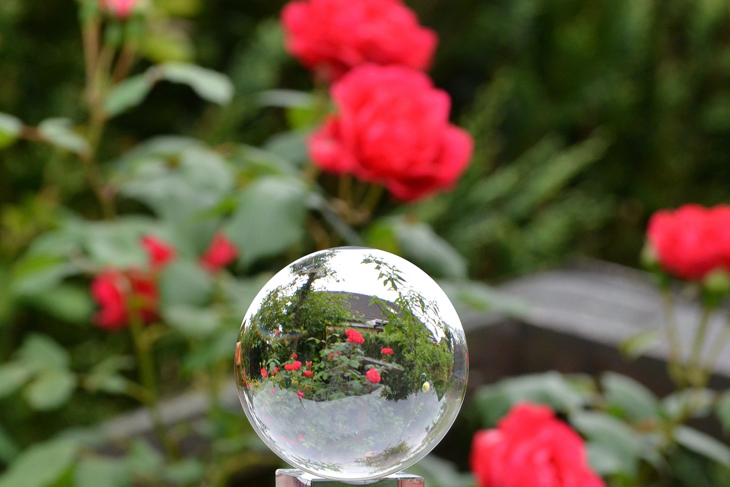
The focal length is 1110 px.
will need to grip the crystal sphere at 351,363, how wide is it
78 mm
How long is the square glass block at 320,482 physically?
52 mm
